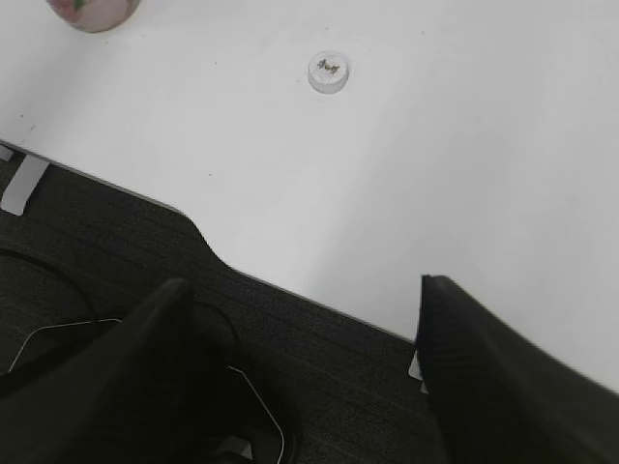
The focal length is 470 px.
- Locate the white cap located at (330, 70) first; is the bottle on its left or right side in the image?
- Left.
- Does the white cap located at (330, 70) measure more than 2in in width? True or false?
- False.
